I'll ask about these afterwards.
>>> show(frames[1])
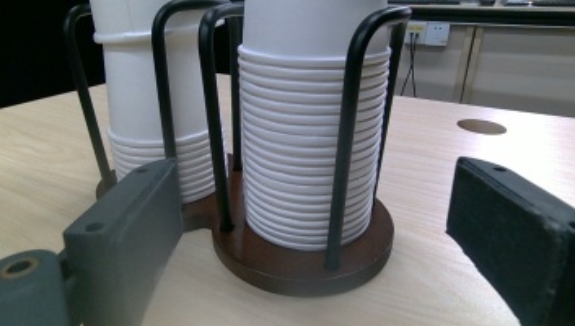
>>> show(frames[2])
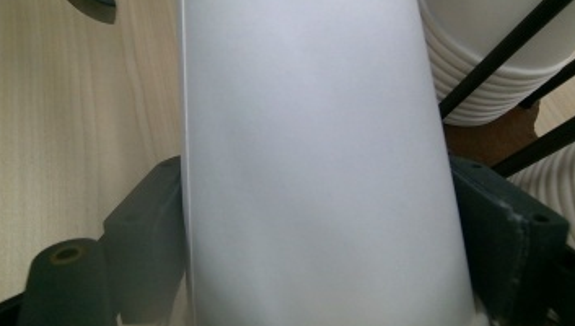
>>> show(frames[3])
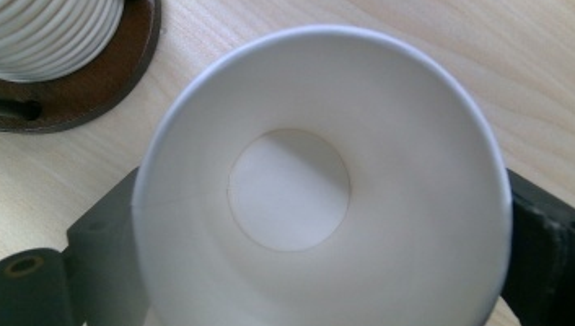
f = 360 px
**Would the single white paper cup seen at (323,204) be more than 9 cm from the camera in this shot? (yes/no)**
yes

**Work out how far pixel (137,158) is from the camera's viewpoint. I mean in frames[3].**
Pixel (137,158) sits about 15.3 cm away.

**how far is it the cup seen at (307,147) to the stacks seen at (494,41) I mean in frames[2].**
Around 11.9 cm.

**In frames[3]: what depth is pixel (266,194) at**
It's 15.4 cm away.

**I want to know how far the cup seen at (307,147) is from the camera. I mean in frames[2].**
It's roughly 5.3 cm from the lens.

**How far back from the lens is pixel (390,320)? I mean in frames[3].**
It's 7.9 cm away.

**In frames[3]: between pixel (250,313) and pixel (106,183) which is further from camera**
Probably pixel (106,183).

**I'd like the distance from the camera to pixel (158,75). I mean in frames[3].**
Estimated at 15.4 cm.

